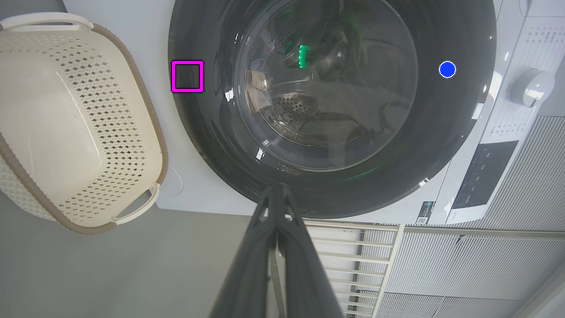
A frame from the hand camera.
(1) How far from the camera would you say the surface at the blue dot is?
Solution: about 28.5 centimeters
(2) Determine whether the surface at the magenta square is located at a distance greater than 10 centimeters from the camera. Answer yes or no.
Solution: yes
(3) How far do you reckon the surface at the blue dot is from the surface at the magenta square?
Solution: about 37.8 centimeters
